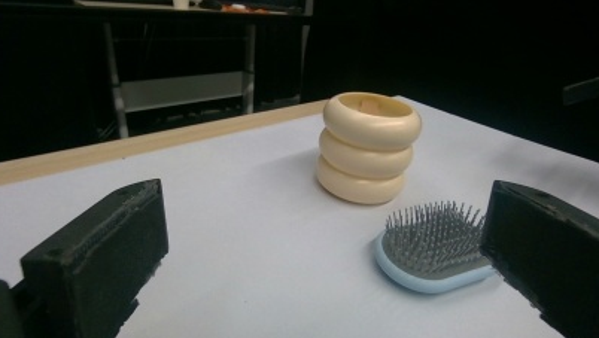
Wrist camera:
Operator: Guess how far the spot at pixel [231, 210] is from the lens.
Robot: About 32 centimetres
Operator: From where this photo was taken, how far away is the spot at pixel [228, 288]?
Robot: About 24 centimetres
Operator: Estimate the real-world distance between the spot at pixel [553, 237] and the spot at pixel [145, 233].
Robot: About 9 centimetres
